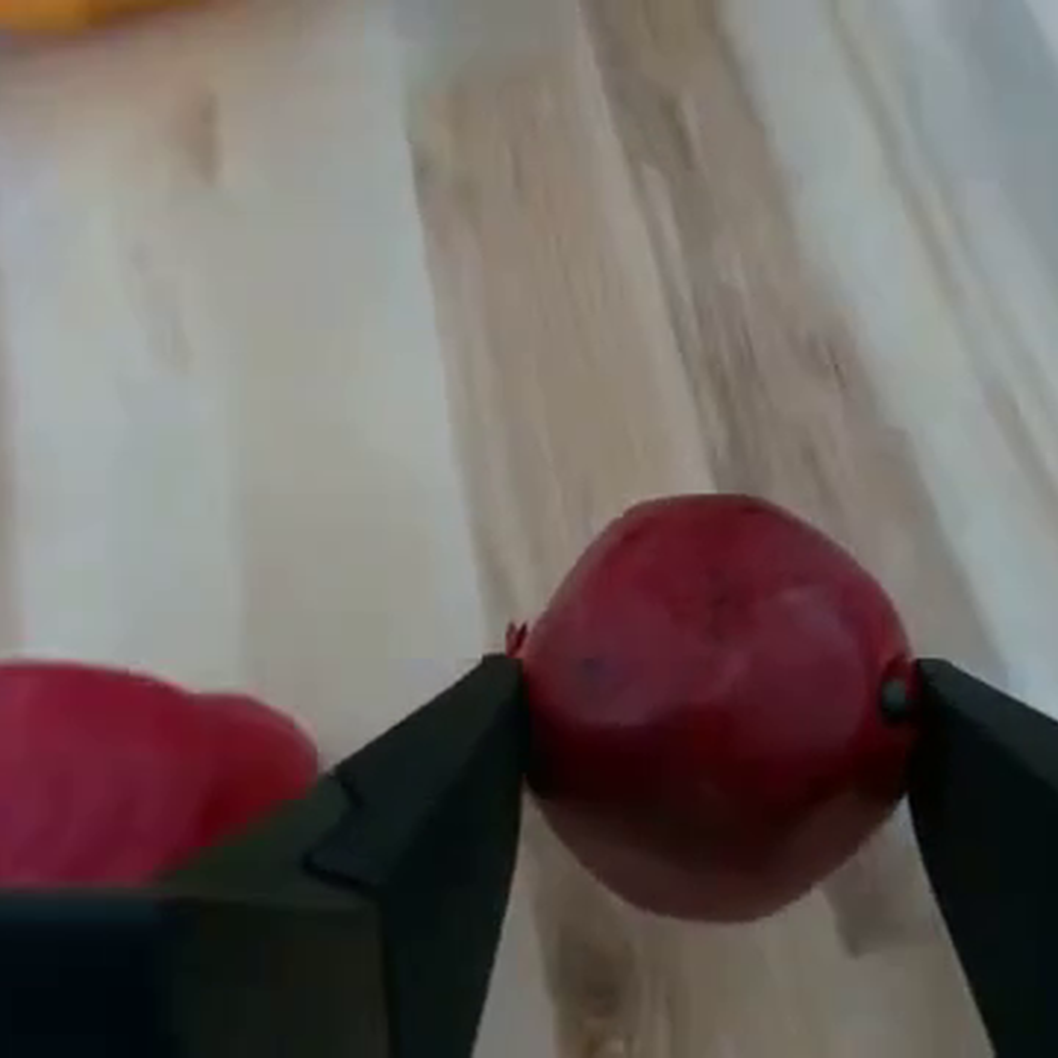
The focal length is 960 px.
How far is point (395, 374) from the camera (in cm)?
18.6
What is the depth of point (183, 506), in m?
0.18
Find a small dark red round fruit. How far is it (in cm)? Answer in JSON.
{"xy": [712, 706], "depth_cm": 9.2}
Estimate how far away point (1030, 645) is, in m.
0.15
